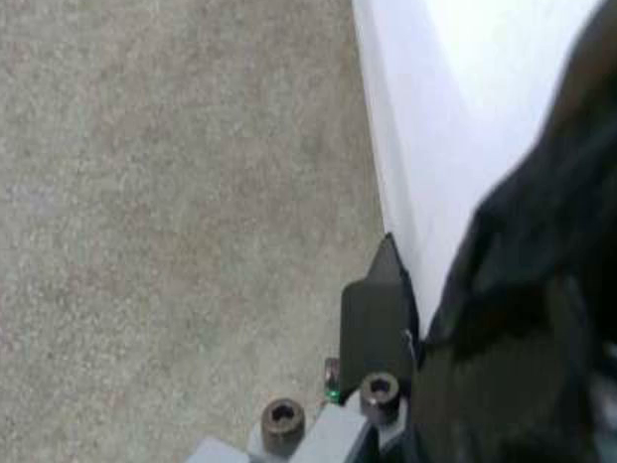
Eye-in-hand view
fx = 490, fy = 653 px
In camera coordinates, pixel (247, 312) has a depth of 31.9 centimetres.
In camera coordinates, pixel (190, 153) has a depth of 30.5 centimetres.
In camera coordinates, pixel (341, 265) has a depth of 34.7 centimetres.
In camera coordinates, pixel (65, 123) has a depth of 27.2 centimetres.
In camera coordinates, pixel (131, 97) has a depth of 28.8 centimetres.
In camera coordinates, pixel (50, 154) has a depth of 26.9 centimetres.
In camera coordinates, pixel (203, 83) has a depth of 31.1 centimetres.
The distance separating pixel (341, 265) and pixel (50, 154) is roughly 18.2 centimetres.
